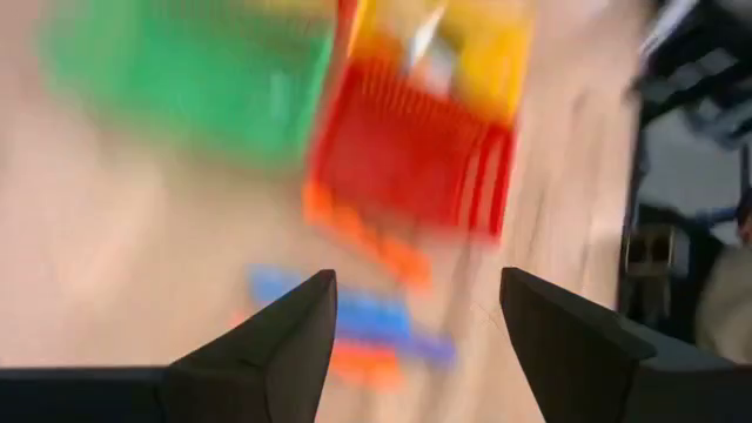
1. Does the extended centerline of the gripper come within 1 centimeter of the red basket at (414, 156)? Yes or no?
no
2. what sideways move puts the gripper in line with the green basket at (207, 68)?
left: 14.1 centimeters
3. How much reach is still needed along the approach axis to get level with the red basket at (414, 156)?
23.0 centimeters
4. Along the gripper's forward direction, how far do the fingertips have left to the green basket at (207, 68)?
21.0 centimeters
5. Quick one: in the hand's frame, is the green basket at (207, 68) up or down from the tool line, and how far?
up: 6.2 centimeters
